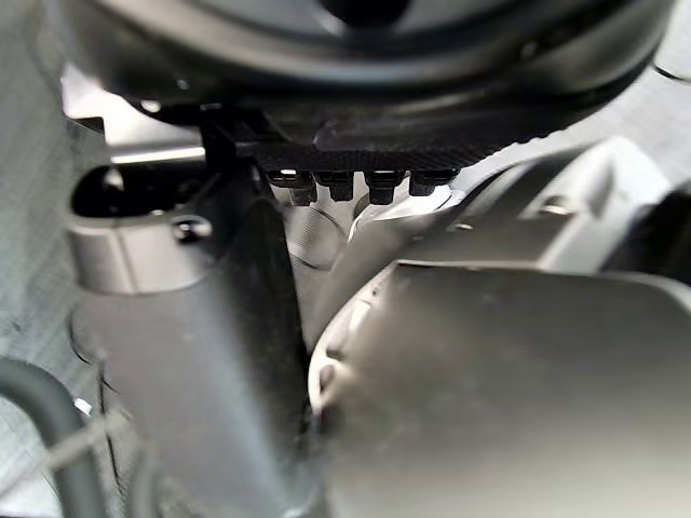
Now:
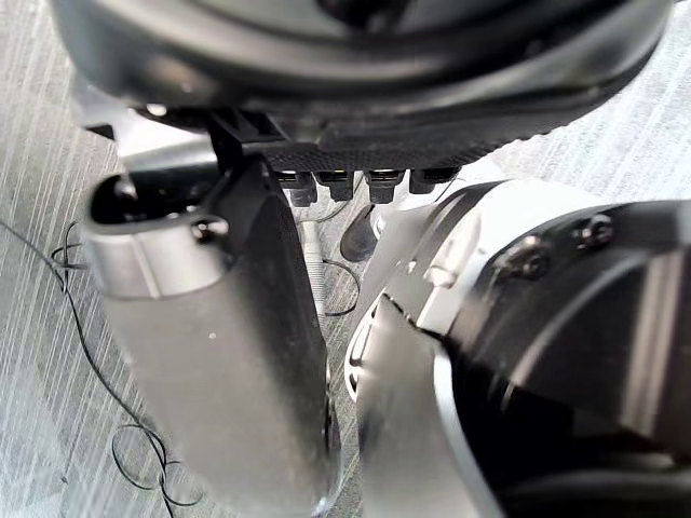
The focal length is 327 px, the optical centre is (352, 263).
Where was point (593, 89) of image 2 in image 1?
on the gripper
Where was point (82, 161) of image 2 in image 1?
hidden
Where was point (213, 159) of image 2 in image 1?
moved
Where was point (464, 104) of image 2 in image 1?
on the gripper
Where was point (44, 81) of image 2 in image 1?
out of view
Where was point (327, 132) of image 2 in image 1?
on the gripper
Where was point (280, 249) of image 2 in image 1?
on the gripper
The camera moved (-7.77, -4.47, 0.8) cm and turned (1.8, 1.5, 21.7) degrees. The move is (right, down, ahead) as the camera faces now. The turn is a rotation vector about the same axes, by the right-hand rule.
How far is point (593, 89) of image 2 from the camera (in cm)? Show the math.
Match in image 1: it moves with the camera, so can't triangulate
Depth by eye ≈ 4.7 cm
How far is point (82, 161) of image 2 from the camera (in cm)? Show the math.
Match in image 1: hidden, so can't triangulate
Depth by eye ≈ 70.1 cm
